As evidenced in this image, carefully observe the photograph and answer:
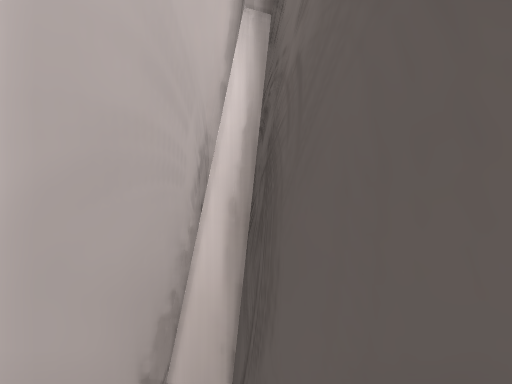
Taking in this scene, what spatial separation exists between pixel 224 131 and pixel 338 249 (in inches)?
29.05

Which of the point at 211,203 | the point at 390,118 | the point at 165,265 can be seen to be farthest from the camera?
the point at 211,203

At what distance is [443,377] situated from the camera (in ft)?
0.256

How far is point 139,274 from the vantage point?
0.649 ft

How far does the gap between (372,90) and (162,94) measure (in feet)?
0.557

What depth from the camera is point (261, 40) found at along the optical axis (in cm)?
108.4

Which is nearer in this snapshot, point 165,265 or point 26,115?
point 26,115

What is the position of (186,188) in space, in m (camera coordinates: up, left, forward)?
(0.006, 0.120, 0.359)

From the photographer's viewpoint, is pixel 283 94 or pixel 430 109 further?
pixel 283 94

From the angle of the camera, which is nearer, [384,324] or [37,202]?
[37,202]

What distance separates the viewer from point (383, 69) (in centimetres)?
14.0

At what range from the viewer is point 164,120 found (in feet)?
0.649

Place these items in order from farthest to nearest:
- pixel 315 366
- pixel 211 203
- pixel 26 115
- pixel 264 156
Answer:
pixel 211 203 > pixel 264 156 > pixel 315 366 > pixel 26 115

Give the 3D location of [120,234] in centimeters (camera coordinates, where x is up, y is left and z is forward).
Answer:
(-3.0, 9.6, 14.7)

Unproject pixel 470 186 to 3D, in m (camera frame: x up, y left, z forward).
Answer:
(0.002, -0.082, 0.079)

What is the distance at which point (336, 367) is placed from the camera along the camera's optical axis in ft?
0.456

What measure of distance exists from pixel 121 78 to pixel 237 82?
3.017 ft

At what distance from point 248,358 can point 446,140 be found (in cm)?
46.3

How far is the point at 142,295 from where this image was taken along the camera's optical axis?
0.217 meters

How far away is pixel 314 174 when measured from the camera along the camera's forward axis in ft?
0.741

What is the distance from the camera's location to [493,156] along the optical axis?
74 mm

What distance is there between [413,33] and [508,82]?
0.070m

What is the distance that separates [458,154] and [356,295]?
95 millimetres
